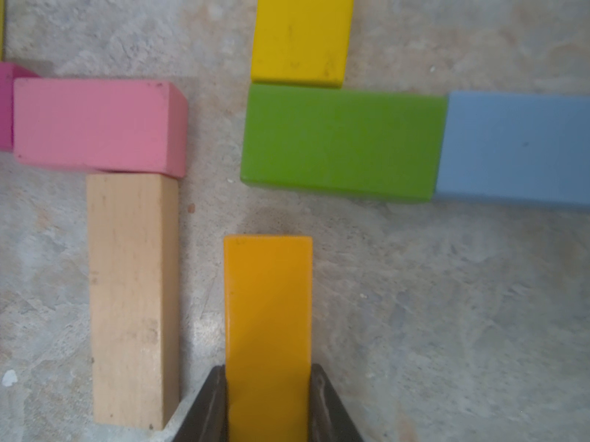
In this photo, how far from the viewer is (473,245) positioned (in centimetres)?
9.8

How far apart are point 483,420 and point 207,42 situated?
6.74 inches

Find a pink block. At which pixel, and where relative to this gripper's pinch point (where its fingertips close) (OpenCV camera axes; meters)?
(98, 126), offset (-0.059, -0.087, -0.010)

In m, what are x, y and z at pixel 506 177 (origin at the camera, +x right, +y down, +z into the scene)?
(0.062, -0.012, 0.083)

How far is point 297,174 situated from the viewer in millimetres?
82

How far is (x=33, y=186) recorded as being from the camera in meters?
0.096

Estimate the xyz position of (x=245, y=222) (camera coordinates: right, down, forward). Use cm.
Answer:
(-2.0, 0.1, 9.7)

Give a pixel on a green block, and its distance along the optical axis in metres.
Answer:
(341, 141), 0.083 metres

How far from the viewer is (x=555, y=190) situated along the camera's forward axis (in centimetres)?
8.4

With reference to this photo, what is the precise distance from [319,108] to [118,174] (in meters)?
0.073

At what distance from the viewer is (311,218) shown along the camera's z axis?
97mm

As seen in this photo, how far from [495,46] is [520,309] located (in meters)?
0.086

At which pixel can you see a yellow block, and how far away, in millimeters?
[299, 38], 82 millimeters

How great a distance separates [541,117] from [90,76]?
0.521 ft

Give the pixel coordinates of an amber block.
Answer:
(267, 291)

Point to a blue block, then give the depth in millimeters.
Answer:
(535,149), 84 millimeters

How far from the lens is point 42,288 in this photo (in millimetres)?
98

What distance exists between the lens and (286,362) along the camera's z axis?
0.080m

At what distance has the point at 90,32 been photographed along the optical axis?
9.6 centimetres
